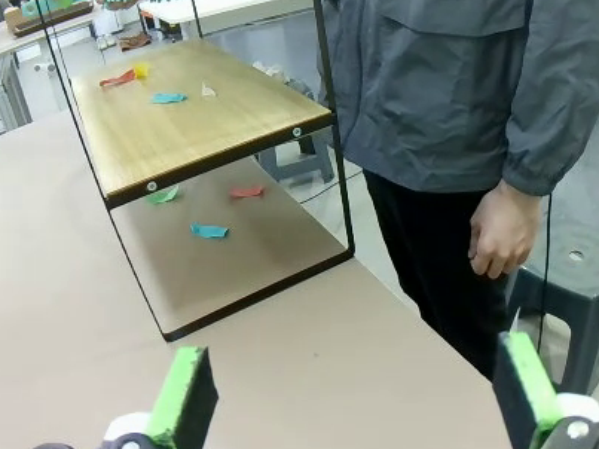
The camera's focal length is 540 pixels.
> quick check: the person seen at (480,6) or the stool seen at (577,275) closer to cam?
the person
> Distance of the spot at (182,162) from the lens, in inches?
16.4 inches
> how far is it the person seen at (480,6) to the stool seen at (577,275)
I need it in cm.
76.2 centimeters
